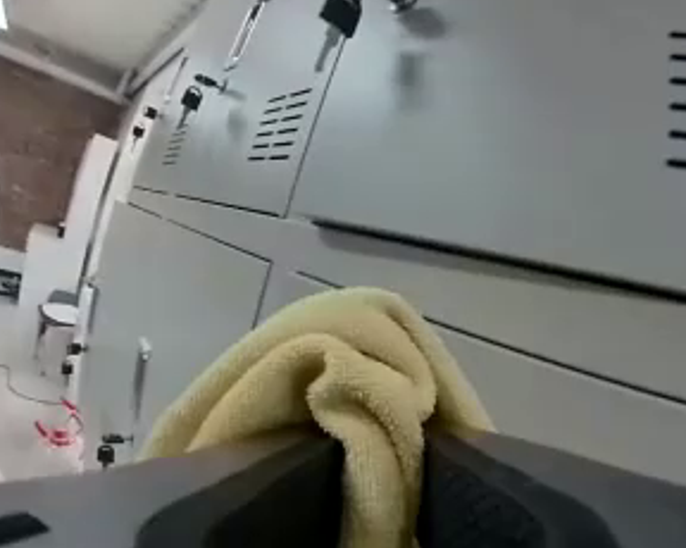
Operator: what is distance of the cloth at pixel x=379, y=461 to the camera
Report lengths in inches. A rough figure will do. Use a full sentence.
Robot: The camera sees the cloth at pixel x=379, y=461 at a depth of 4 in.
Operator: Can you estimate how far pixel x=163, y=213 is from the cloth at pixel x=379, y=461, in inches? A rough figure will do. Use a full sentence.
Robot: The straight-line distance between the cloth at pixel x=379, y=461 and pixel x=163, y=213 is 18 in.
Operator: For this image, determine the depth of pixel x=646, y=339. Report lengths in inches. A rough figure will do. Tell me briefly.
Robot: The distance between the lens and pixel x=646, y=339 is 4 in.
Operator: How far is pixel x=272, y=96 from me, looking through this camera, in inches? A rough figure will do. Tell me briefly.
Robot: The camera depth at pixel x=272, y=96 is 12 in.
